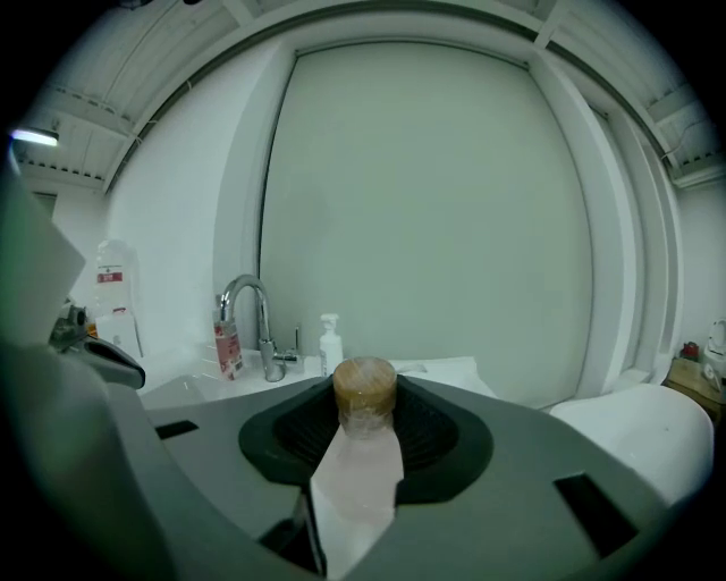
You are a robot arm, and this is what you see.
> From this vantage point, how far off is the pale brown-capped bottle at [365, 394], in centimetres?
Approximately 8.0 centimetres
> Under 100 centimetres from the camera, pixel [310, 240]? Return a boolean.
True
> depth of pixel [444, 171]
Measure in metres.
Approximately 0.462 metres
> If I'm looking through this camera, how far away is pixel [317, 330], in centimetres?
Approximately 53.5 centimetres
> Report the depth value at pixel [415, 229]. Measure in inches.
Approximately 19.1 inches
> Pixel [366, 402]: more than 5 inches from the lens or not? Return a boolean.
False
